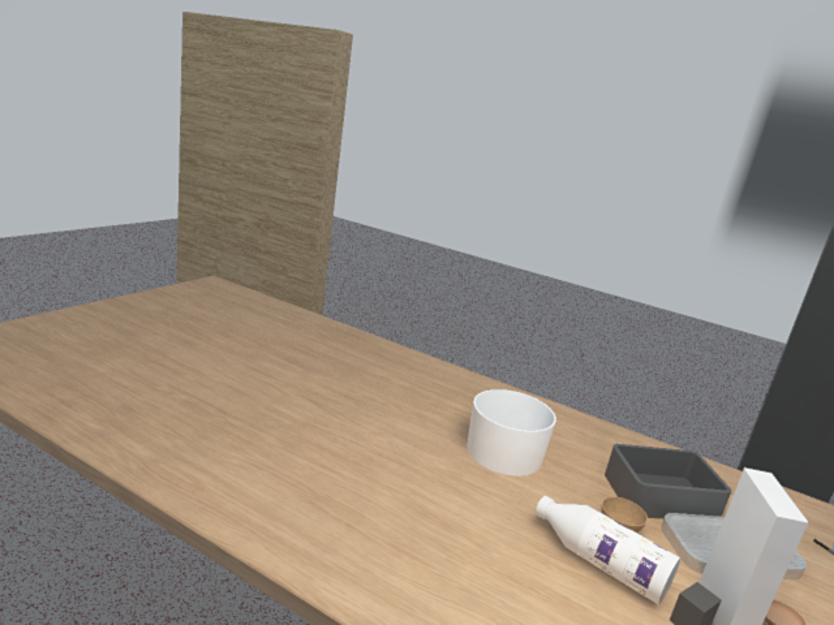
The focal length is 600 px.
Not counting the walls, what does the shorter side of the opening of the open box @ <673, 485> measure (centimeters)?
10.3 centimetres
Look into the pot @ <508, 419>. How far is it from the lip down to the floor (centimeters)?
8.1 centimetres
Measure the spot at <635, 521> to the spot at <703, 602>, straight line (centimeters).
19.5 centimetres
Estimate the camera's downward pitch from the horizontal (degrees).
19°
